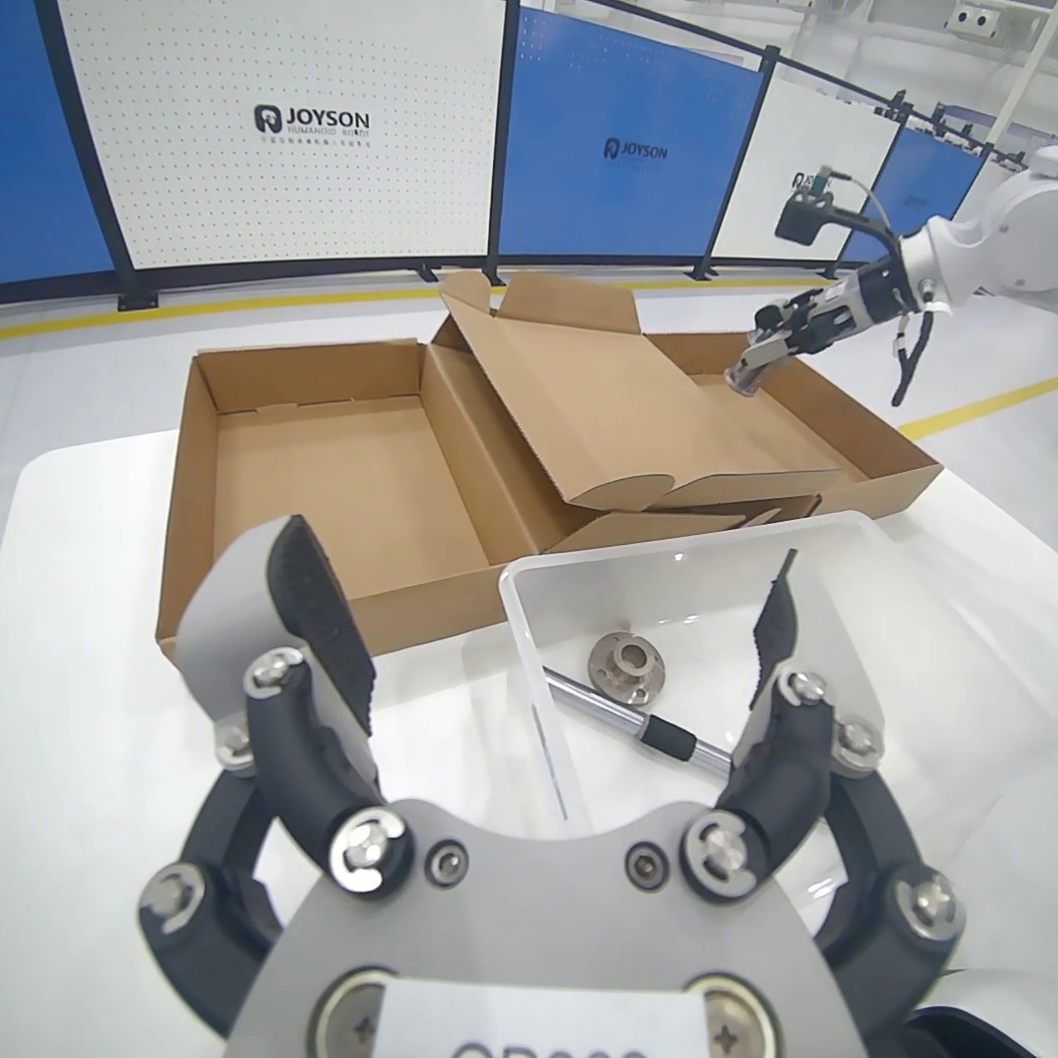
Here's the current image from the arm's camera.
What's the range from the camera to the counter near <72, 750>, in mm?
I'd estimate 281 millimetres.
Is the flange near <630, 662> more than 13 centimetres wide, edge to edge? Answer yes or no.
no
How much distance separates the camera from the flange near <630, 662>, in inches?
About 13.7 inches.
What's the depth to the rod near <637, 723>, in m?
It's about 0.324 metres away.
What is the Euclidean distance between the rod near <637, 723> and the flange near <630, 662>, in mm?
Best guess: 43 millimetres.
